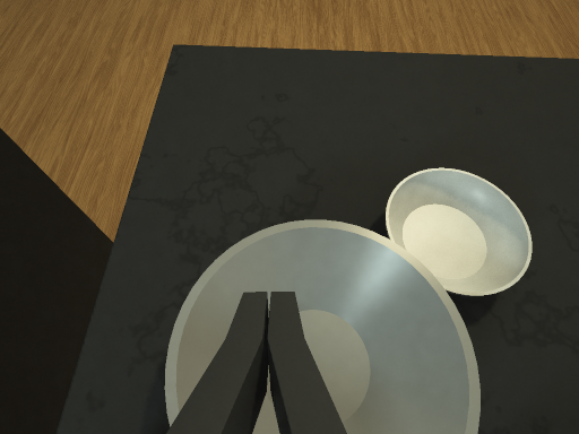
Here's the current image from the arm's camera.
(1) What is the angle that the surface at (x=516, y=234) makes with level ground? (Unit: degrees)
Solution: 62 degrees.
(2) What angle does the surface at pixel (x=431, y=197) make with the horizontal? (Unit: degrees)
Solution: 42 degrees.
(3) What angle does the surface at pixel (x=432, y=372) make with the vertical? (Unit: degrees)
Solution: 42 degrees.
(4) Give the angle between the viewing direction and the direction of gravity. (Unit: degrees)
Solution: 29 degrees.
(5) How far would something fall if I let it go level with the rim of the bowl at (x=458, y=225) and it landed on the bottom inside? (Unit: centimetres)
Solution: 2.1 cm.
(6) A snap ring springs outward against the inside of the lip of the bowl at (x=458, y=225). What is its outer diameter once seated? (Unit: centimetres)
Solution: 8.7 cm.
